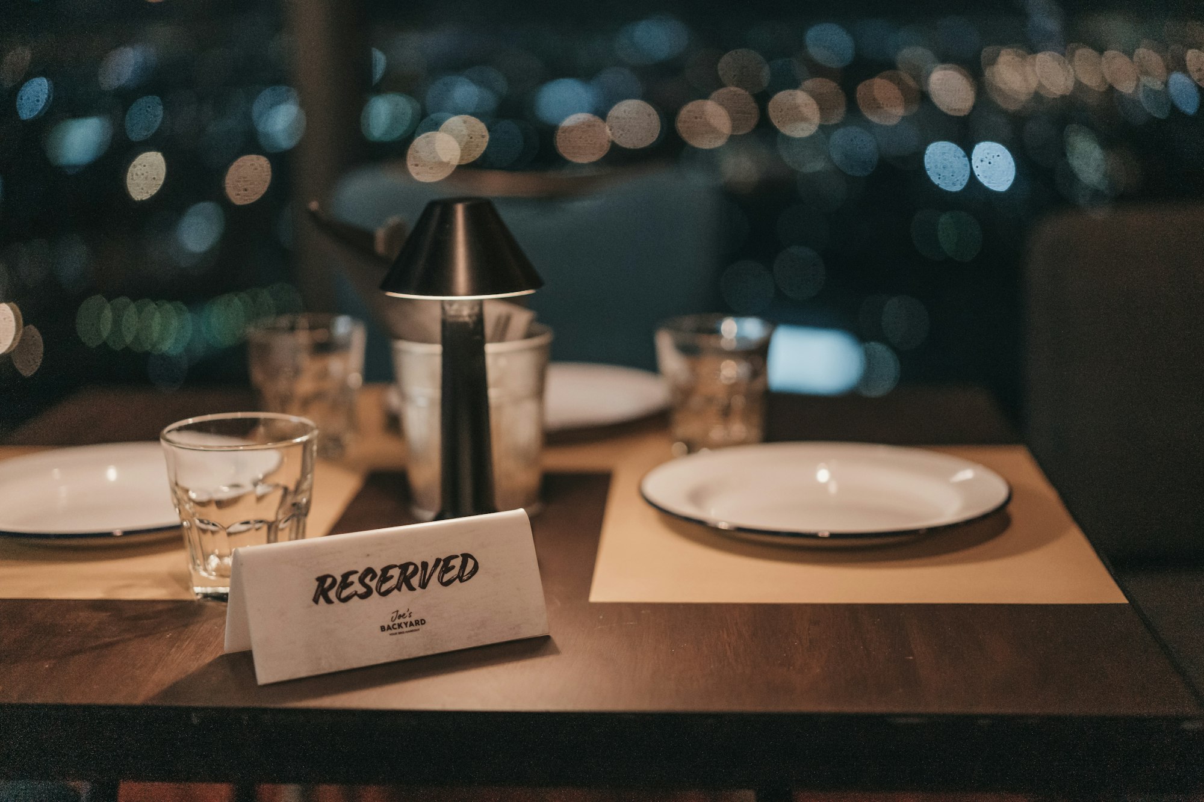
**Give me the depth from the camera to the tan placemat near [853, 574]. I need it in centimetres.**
105.6 centimetres

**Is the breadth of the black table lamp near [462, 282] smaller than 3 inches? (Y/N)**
N

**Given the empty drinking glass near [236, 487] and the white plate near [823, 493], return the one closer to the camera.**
the empty drinking glass

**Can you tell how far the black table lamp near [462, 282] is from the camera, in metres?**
1.046 metres

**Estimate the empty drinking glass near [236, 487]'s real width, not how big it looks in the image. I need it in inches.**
3.8 inches

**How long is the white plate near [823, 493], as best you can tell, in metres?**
0.269 metres

